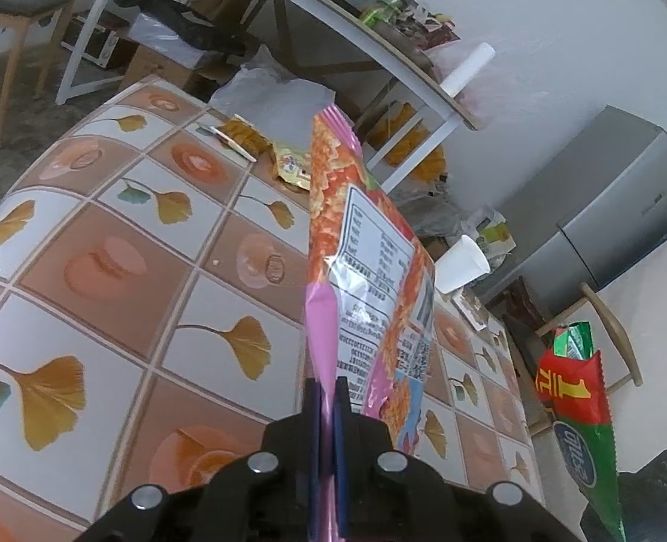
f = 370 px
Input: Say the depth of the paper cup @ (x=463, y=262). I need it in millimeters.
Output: 574 millimeters
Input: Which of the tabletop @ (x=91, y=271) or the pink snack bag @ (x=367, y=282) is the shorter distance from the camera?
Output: the pink snack bag
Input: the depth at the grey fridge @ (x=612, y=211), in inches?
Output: 61.5 inches
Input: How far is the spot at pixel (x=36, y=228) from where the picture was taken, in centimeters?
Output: 19.4 centimeters
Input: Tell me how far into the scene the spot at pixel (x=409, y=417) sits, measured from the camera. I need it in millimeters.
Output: 152 millimeters
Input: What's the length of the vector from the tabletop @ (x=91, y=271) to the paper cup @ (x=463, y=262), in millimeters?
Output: 521 millimeters
